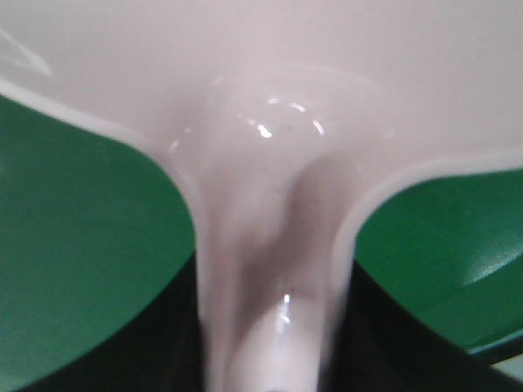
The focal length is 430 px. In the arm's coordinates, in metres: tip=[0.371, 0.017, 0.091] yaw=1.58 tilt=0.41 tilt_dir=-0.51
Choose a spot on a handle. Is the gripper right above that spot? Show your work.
Handle: at (271, 321)
Spot straight below the gripper: (267, 269)
Error right in the image ≈ 0.004 m
Error up in the image ≈ 0.012 m (as if seen from straight overhead; perspective puts the point's pixel below the landing spot)
Image right, in the arm's axes = (cos(yaw), sin(yaw)) = (cos(1.58), sin(1.58)) = (-0.009, 1.000)
Image up, in the arm's axes = (-sin(yaw), cos(yaw)) = (-1.000, -0.009)
Move = error right × image right + error up × image up = 0.004 × (-0.009, 1.000) + 0.012 × (-1.000, -0.009) = (-0.012, 0.004) m
Target = tip + move = (0.371, 0.017) + (-0.012, 0.004) = (0.359, 0.021) m
Distance to move = √((-0.012)² + 0.004²) = 0.013 m
Lined up (within 0.02 m)? 0.013 < 0.02, so yes
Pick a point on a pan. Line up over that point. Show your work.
Pan: at (281, 77)
Spot straight below the gripper: (267, 269)
Error right in the image ≈ -0.005 m (as if seen from straight overhead; perspective puts the point's pixel right of the landing spot)
Error up in the image ≈ 0.042 m
Image right, in the arm's axes = (cos(yaw), sin(yaw)) = (cos(1.58), sin(1.58)) = (-0.009, 1.000)
Image up, in the arm's axes = (-sin(yaw), cos(yaw)) = (-1.000, -0.009)
Move = error right × image right + error up × image up = -0.005 × (-0.009, 1.000) + 0.042 × (-1.000, -0.009) = (-0.042, -0.005) m
Target = tip + move = (0.371, 0.017) + (-0.042, -0.005) = (0.329, 0.012) m
Distance to move = √((-0.042)² + (-0.005)²) = 0.042 m
Already lined up (within 0.02 m)? 0.042 ≥ 0.02, so no
